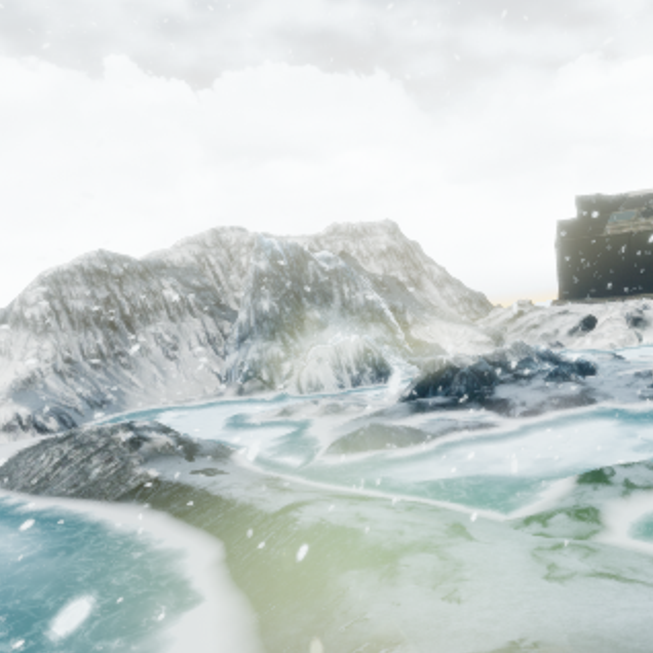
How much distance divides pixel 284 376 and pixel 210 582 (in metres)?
13.8

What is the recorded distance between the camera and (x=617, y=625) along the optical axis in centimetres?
464

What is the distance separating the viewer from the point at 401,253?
29696 mm

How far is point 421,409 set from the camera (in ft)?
47.8

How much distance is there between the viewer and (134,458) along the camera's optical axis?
1236cm

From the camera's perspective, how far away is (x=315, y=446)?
1319cm

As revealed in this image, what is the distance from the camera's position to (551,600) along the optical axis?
5.19m

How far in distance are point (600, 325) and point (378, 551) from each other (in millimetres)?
18162

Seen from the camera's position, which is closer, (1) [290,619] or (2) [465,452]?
(1) [290,619]

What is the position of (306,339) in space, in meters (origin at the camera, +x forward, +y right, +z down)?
(23.23, -0.58, 0.57)

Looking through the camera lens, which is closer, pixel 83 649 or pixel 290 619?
pixel 290 619

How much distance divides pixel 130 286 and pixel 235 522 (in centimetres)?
1764

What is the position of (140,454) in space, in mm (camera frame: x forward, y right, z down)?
(12539, -3394, 2453)

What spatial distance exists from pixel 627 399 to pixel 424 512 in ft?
23.9

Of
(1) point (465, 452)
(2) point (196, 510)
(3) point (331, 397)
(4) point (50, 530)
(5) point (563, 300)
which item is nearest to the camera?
(2) point (196, 510)

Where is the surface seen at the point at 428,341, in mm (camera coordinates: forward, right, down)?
(24697, 3935, 674)

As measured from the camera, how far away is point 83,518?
10.8 m

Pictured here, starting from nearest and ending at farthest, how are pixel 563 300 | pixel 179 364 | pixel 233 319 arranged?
1. pixel 179 364
2. pixel 233 319
3. pixel 563 300

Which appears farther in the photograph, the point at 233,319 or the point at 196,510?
the point at 233,319

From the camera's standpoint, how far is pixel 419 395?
608 inches

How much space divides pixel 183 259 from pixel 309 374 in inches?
423

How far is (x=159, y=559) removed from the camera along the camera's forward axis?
28.4 feet

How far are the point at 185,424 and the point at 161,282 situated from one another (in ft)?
28.8
